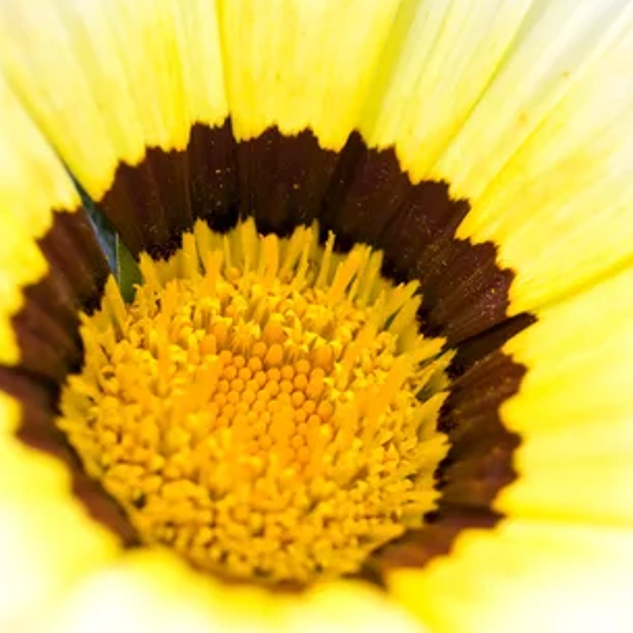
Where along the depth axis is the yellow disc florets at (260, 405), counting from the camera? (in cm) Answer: 13.7
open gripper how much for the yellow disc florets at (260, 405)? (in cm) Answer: 1.9
